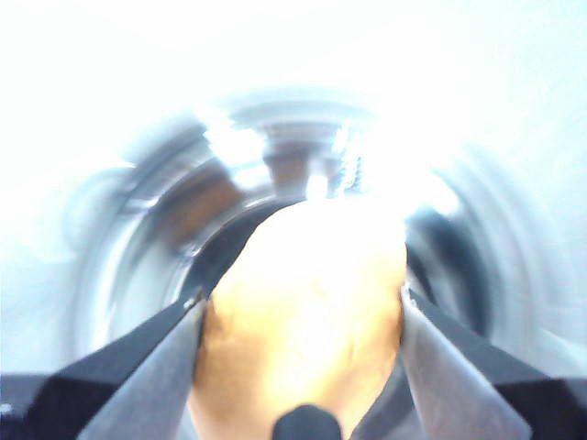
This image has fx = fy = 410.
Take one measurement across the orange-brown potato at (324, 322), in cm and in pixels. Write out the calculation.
Actual size: about 5.8 cm
Opposite edges: (205, 313), (400, 329)
Size in the image = sqrt((400 - 205)^2 + (329 - 313)^2) = 196 px
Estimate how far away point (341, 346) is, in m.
0.11
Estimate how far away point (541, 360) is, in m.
0.26
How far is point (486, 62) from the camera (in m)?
0.41
